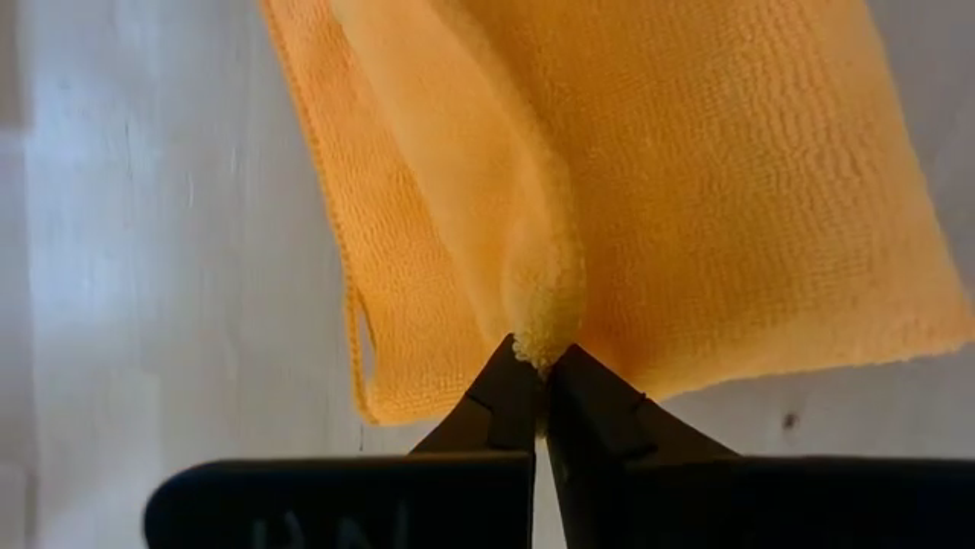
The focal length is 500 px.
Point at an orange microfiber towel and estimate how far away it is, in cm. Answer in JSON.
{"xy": [620, 174], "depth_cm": 12.3}
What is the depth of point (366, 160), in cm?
15.1
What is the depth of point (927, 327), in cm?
10.4
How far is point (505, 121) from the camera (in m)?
0.126
